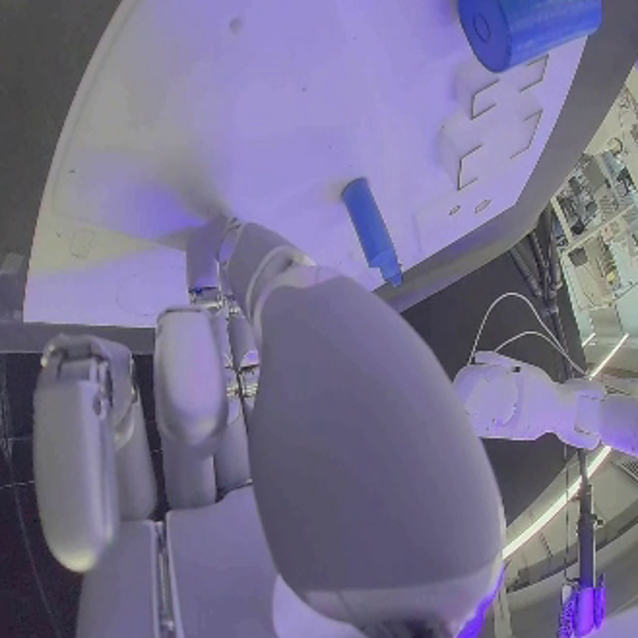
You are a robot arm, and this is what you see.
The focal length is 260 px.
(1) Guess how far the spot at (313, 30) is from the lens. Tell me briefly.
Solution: About 0.071 meters from the camera.
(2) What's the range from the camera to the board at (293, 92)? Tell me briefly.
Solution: 0.092 meters or so.
